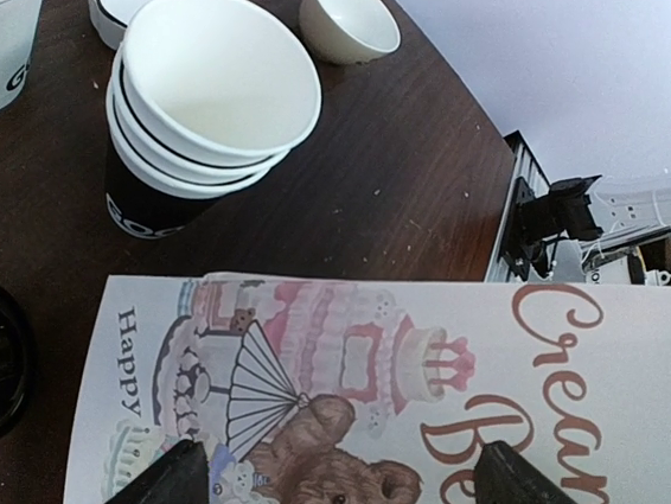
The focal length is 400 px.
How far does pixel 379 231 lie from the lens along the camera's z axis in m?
0.380

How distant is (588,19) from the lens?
48.4 cm

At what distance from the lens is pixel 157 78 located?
6.76 inches

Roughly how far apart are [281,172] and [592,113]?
602mm

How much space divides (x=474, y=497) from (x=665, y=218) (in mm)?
438

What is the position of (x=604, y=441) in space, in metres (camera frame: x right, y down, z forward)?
(0.073, 0.051, 0.083)

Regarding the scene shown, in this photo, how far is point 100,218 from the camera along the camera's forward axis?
8.92 inches

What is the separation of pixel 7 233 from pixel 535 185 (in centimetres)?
76.8

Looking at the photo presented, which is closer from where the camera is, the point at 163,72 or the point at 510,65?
the point at 163,72

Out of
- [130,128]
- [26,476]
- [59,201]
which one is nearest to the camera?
[130,128]

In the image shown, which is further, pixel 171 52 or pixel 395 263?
pixel 395 263

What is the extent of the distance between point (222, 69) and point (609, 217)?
472 millimetres

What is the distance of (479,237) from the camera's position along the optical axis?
494 mm

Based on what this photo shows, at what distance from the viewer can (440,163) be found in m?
0.486

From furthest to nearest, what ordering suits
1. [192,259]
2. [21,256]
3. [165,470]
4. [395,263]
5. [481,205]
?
1. [481,205]
2. [395,263]
3. [192,259]
4. [21,256]
5. [165,470]

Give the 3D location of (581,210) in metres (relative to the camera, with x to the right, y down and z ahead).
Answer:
(0.326, -0.056, 0.459)

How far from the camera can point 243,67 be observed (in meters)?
0.181

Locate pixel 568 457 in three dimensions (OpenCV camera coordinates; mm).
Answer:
(63, 55, 85)

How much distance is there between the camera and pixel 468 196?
19.90 inches

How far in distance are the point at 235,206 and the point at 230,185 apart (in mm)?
127

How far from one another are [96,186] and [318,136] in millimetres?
206

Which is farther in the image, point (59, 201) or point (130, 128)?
point (59, 201)

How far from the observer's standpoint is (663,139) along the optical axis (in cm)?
54.3
